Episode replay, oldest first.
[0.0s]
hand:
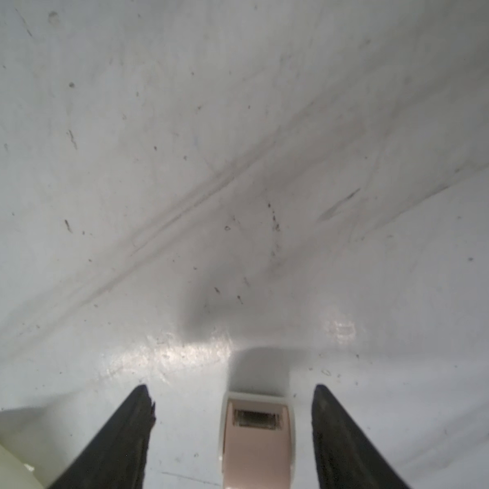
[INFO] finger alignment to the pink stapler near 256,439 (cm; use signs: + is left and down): (-0.9, 1.5)
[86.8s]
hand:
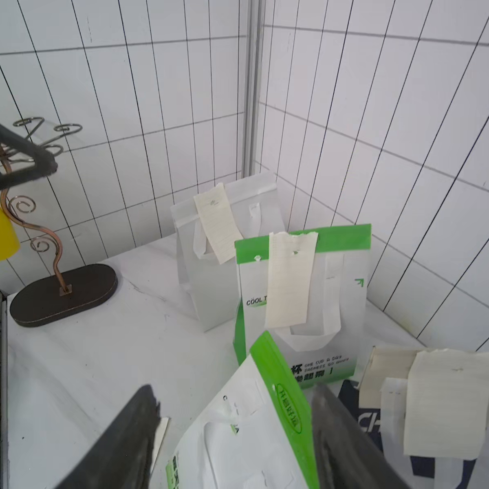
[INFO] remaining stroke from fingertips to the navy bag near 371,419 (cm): 13.0
